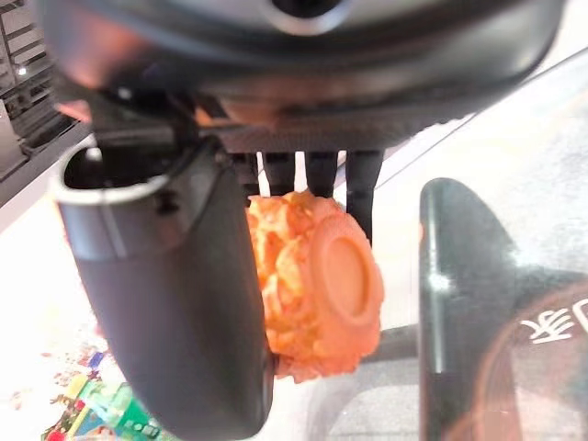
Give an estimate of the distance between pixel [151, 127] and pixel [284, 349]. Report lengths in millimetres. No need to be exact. ~70 mm
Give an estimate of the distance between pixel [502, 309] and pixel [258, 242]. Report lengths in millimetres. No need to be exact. ~172 mm
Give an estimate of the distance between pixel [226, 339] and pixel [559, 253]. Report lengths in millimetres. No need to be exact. ~200 mm
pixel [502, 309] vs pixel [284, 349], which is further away Pixel [502, 309]
